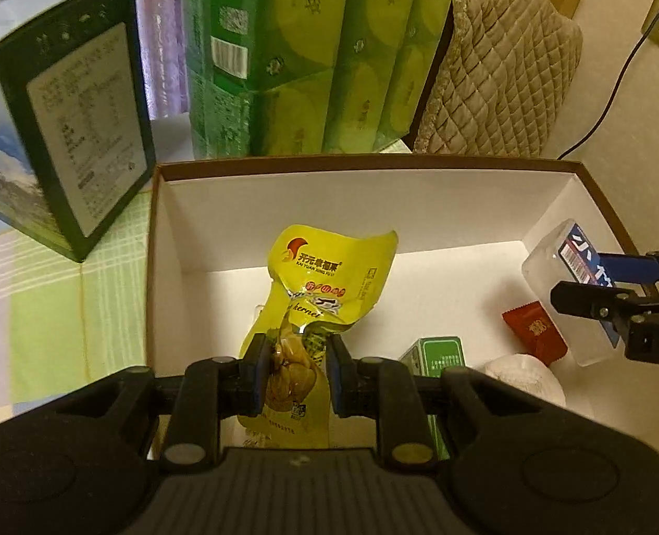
Query: Find the depth of the box at 362,189. In centimeters, please. Answer in JSON.
Result: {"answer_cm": 25.4}
Query: What's the range from the camera to the yellow pouch at 326,294, in centimeters? Answer in JSON.
Result: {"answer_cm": 15.9}
Query: Estimate depth: the point at 29,346. In centimeters, please. Answer in JSON.
Result: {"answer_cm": 23.1}
Query: distance camera the point at 493,331
In centimeters, please. Answer in JSON.
Result: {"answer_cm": 32.0}
Query: is the point at 318,56 closer than 30 cm to the camera
Answer in JSON.
Result: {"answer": true}
Query: how much further is the point at 563,69 than the point at 183,450 from the cam
In centimeters, please. Answer in JSON.
Result: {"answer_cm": 48.9}
Query: Between the yellow pouch at 326,294 and the box at 362,189, what's the distance, in centimeters? Answer in JSON.
Result: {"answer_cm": 11.6}
